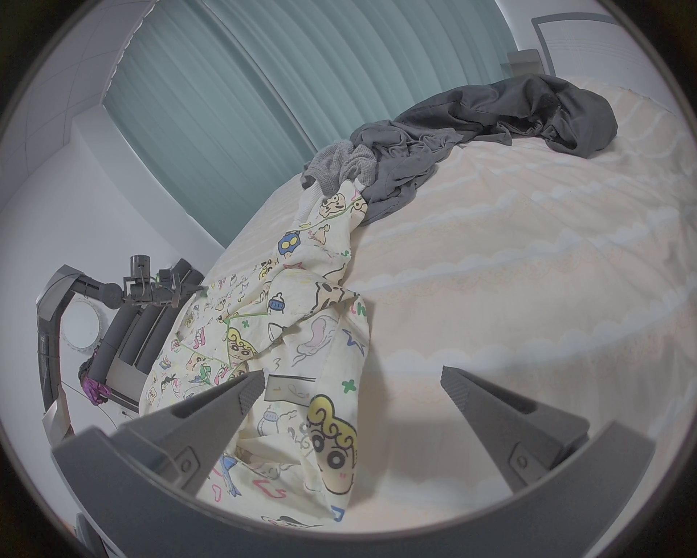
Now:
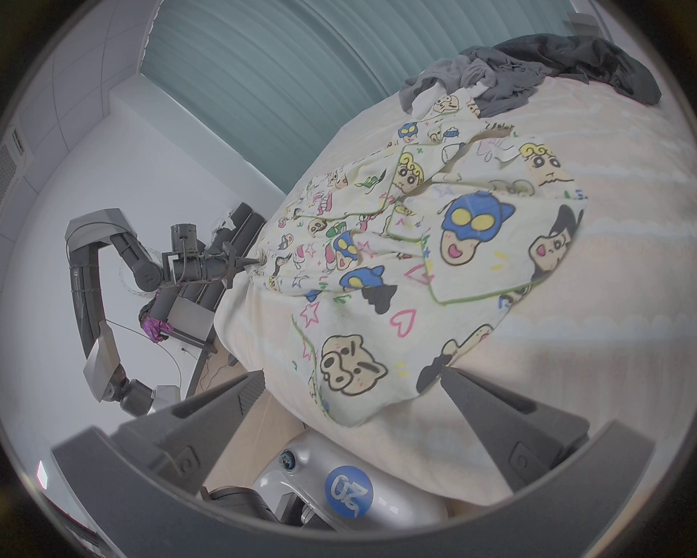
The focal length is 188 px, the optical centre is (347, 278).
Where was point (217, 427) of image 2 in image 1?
on the gripper
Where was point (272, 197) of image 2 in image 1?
[213, 252]
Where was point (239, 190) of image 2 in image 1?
[178, 246]
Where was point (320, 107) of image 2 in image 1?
[258, 168]
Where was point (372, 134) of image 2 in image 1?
[277, 223]
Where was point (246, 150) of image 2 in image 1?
[188, 204]
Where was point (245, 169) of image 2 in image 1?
[187, 223]
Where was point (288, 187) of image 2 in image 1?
[229, 244]
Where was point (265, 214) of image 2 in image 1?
[205, 271]
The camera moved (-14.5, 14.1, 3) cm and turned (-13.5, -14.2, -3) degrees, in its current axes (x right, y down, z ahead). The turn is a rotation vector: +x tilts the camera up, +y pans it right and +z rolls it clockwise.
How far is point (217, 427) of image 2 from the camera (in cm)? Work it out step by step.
Match in image 1: it moves with the camera, so can't triangulate
Estimated depth ≈ 4.8 cm
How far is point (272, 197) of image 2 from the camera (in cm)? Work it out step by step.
Match in image 1: (213, 252)
Lens distortion: too large to triangulate
Estimated depth ≈ 212.2 cm
